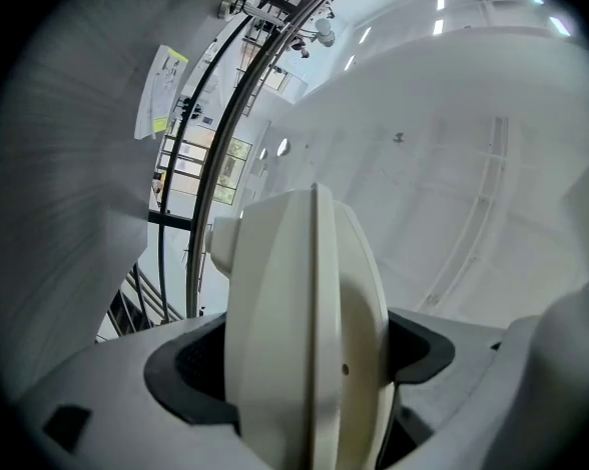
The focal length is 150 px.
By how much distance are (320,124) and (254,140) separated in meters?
4.259

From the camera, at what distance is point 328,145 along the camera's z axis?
4360 mm

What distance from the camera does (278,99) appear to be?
4530 mm

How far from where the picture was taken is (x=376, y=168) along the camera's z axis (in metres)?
2.958

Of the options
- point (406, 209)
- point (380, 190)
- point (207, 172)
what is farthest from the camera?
point (380, 190)

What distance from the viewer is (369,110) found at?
9.313 ft

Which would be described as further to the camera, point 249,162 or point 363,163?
point 249,162

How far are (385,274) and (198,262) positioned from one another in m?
2.730

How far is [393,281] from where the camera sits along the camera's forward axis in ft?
7.262

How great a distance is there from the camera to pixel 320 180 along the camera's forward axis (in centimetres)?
455.0

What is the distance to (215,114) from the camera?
19.591 ft

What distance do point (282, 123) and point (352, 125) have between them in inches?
144.73

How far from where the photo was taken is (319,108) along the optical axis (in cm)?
386.4

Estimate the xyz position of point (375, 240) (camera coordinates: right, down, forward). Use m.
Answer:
(1.571, 0.104, 2.717)

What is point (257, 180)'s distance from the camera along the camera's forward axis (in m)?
6.584

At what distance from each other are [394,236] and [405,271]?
0.654m

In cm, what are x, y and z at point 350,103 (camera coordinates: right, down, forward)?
(136.6, -336.9, 299.0)

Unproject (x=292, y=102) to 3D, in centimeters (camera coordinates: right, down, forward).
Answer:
(-10.8, -483.0, 448.5)

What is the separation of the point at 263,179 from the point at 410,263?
640.6 centimetres

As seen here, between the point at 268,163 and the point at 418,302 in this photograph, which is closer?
the point at 418,302

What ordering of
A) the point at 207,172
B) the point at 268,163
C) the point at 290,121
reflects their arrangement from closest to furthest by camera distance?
the point at 207,172
the point at 290,121
the point at 268,163

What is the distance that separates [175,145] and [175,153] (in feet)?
0.128

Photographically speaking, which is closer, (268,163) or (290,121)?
(290,121)
